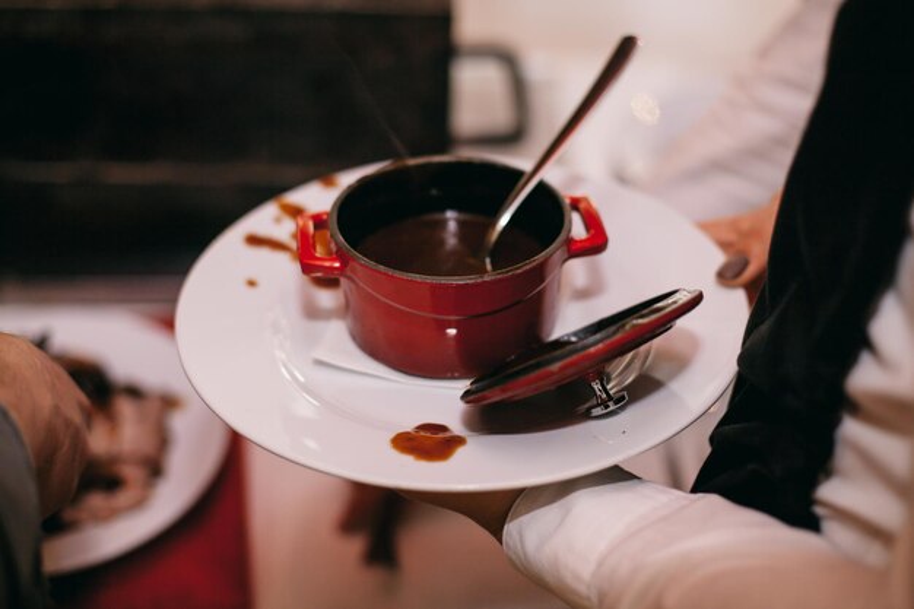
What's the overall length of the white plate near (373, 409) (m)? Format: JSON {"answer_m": 0.253}
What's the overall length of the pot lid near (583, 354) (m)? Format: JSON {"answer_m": 0.107}
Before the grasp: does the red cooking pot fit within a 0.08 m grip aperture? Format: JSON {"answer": false}
